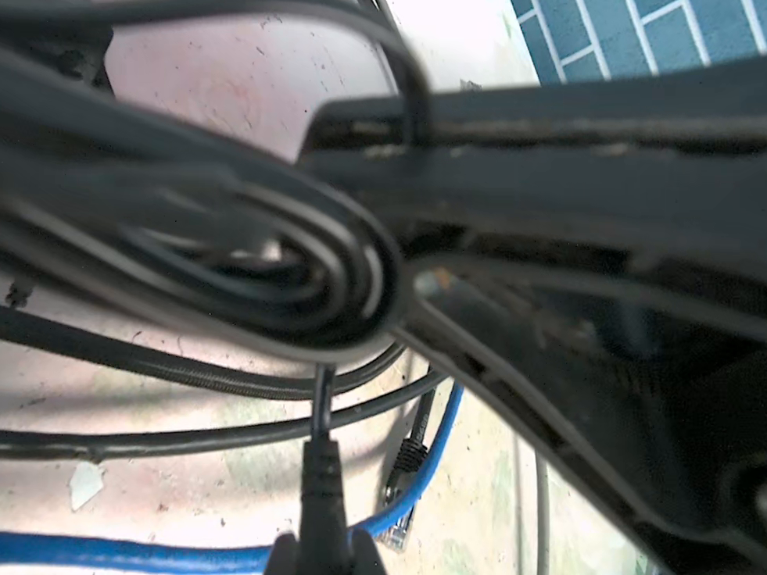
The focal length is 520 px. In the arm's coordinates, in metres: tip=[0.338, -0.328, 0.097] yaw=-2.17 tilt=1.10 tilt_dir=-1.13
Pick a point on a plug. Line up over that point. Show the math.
Plug: pixel (322, 480)
Going straight down, the gripper lands at: (159, 540)
Gap right in the picture ≈ -0.004 m
Gap up in the picture ≈ 0.012 m
Picture right, in the arm's axes = (cos(yaw), sin(yaw)) = (cos(-2.17), sin(-2.17)) = (-0.564, -0.826)
Picture up, in the arm's axes = (-sin(yaw), cos(yaw)) = (0.826, -0.564)
Move = gap right × picture right + gap up × picture up = -0.004 × (-0.564, -0.826) + 0.012 × (0.826, -0.564) = (0.012, -0.003) m
Target = tip + move = (0.338, -0.328) + (0.012, -0.003) = (0.350, -0.331) m
Distance to move = √(0.012² + (-0.003)²) = 0.012 m
Lined up before the move (within 0.02 m)? 0.012 < 0.02, so yes
